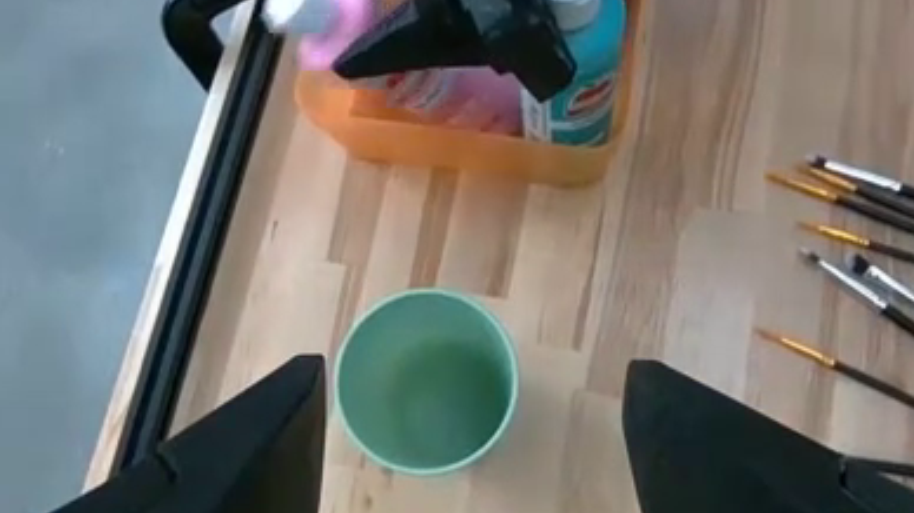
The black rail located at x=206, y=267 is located 39.4 cm from the end effector's fingertips.
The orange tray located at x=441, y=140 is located 33.8 cm from the end effector's fingertips.
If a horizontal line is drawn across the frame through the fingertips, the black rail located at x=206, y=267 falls above it.
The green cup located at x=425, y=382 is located 32.1 cm from the end effector's fingertips.
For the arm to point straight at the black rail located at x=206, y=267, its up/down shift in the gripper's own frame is 10.3 cm down.
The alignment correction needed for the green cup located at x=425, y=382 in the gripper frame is 0.3 cm left and 14.7 cm down.
